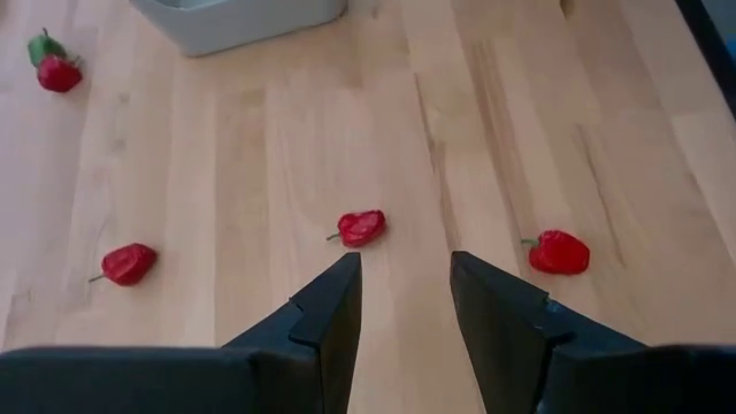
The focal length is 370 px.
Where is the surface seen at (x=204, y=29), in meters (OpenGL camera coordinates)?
(-0.153, 0.167, -0.339)

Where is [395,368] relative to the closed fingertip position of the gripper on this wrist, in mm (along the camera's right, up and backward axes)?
(7, -90, -149)

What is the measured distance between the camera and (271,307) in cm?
28.4

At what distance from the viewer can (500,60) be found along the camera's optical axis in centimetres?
32.3

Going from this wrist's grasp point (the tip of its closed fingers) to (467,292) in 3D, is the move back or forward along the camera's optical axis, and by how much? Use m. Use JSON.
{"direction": "back", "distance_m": 0.018}

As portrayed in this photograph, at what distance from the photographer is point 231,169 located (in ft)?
1.07

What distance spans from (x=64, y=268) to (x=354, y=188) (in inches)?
10.26

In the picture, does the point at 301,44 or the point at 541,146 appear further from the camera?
the point at 301,44

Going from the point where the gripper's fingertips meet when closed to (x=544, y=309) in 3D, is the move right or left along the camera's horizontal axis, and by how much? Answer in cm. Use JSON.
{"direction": "right", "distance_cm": 2.3}

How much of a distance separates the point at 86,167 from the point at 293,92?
20.9 cm

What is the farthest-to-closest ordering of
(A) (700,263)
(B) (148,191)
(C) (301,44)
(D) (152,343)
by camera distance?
(C) (301,44) → (B) (148,191) → (D) (152,343) → (A) (700,263)

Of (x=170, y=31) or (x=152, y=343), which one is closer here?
(x=152, y=343)

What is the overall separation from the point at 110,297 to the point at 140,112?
0.18 meters

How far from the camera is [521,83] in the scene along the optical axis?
31.4cm

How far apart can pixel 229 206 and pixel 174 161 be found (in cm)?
7.5

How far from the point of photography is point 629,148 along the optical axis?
284 millimetres

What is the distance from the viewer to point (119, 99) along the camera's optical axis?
0.37 metres

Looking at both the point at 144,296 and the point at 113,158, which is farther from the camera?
the point at 113,158

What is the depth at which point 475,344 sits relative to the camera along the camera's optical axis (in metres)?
0.09

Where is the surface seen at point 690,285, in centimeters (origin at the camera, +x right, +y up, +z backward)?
(21.6, -5.0, -24.9)

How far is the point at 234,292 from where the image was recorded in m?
0.29

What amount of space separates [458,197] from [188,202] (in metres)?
0.23

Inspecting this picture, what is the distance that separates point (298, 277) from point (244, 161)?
11.7 cm

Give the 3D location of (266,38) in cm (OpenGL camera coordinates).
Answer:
(-10.3, 17.0, -36.4)

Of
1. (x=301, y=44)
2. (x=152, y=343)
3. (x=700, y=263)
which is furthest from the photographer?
(x=301, y=44)

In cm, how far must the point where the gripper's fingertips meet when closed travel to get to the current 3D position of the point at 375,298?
17.2

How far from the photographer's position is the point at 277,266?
293mm
